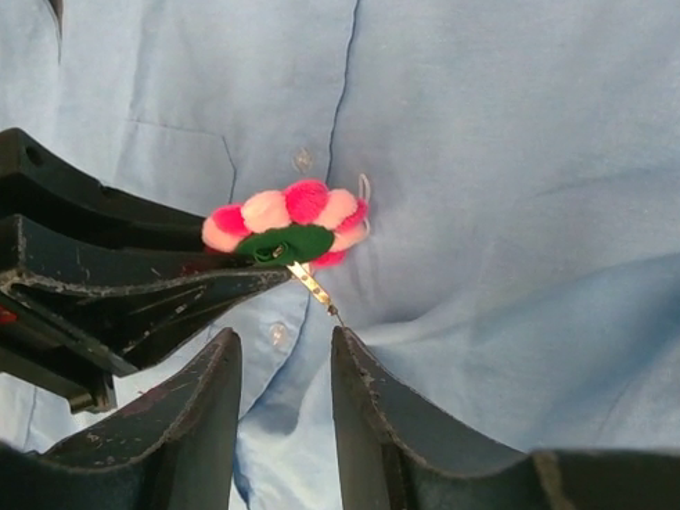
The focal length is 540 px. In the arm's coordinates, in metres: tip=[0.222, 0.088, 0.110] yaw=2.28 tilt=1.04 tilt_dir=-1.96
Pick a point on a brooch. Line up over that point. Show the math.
Brooch: pixel (285, 216)
Spot straight below the gripper: (426, 309)
Error right in the image ≈ -0.033 m
Error up in the image ≈ 0.036 m
Image right, in the arm's axes = (cos(yaw), sin(yaw)) = (cos(2.28), sin(2.28)) = (-0.651, 0.759)
Image up, in the arm's axes = (-sin(yaw), cos(yaw)) = (-0.759, -0.651)
Move = error right × image right + error up × image up = -0.033 × (-0.651, 0.759) + 0.036 × (-0.759, -0.651) = (-0.006, -0.048) m
Goal = tip + move = (0.222, 0.088) + (-0.006, -0.048) = (0.216, 0.040) m
Length of the move = √((-0.006)² + (-0.048)²) = 0.048 m
Lined up to begin with (within 0.02 m)? 0.048 ≥ 0.02, so no
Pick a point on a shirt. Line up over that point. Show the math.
Shirt: pixel (549, 130)
Spot straight below the gripper: (426, 309)
Error right in the image ≈ 0.047 m
Error up in the image ≈ 0.067 m
Image right, in the arm's axes = (cos(yaw), sin(yaw)) = (cos(2.28), sin(2.28)) = (-0.651, 0.759)
Image up, in the arm's axes = (-sin(yaw), cos(yaw)) = (-0.759, -0.651)
Move = error right × image right + error up × image up = 0.047 × (-0.651, 0.759) + 0.067 × (-0.759, -0.651) = (-0.081, -0.008) m
Goal = tip + move = (0.222, 0.088) + (-0.081, -0.008) = (0.141, 0.080) m
Length of the move = √((-0.081)² + (-0.008)²) = 0.081 m
Lined up to begin with (within 0.02 m)? 0.081 ≥ 0.02, so no
